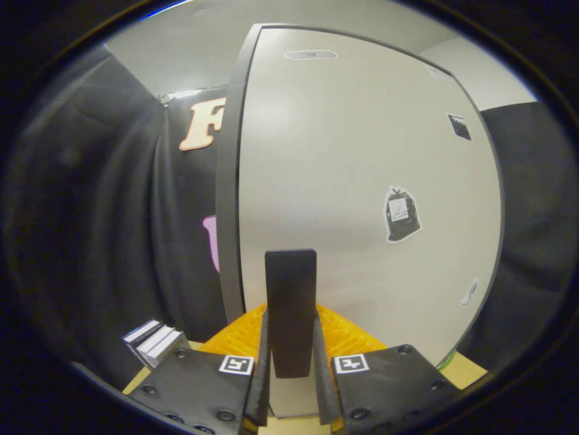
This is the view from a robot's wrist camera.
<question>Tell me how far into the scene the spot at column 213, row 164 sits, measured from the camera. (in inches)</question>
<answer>24.5</answer>
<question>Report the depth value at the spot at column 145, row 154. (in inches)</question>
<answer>24.0</answer>
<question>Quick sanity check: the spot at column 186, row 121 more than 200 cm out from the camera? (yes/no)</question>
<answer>No</answer>
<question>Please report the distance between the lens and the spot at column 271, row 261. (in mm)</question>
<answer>112</answer>
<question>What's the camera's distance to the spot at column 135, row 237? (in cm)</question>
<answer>56.0</answer>
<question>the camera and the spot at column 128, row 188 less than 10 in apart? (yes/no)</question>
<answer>No</answer>
